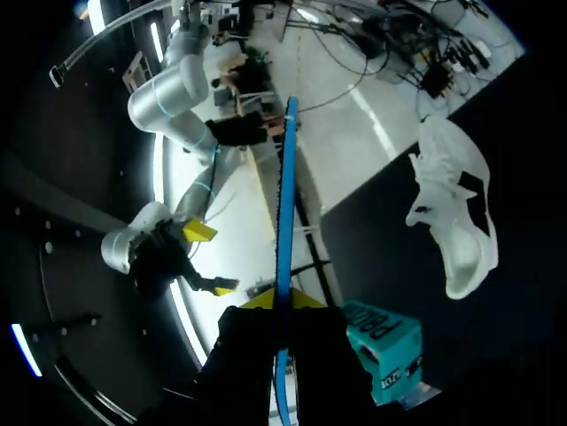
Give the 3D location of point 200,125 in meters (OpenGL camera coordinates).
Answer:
(-0.254, 0.280, -0.481)

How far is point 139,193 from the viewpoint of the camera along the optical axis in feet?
8.615

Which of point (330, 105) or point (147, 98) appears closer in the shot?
point (147, 98)

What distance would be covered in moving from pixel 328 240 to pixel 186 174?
10.713ft

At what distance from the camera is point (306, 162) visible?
2767 millimetres

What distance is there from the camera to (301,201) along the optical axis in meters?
3.394

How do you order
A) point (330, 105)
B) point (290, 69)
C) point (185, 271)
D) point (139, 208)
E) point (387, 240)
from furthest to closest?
point (139, 208), point (290, 69), point (330, 105), point (387, 240), point (185, 271)

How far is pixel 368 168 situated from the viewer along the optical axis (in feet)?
4.878

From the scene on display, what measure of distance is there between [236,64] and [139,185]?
2.935 metres

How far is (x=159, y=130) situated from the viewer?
0.345 meters

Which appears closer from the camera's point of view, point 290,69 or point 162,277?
point 162,277

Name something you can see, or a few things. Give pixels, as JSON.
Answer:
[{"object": "insole", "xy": [283, 222]}, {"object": "shoe", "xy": [455, 218]}]

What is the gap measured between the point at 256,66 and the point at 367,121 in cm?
320.5

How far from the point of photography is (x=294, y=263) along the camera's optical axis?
307.3cm

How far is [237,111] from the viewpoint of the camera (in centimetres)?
338.3

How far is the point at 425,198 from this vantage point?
0.620ft

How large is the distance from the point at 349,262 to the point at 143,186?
351.1 centimetres

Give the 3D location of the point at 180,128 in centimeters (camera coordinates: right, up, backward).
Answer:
(-27.5, 23.6, -39.9)
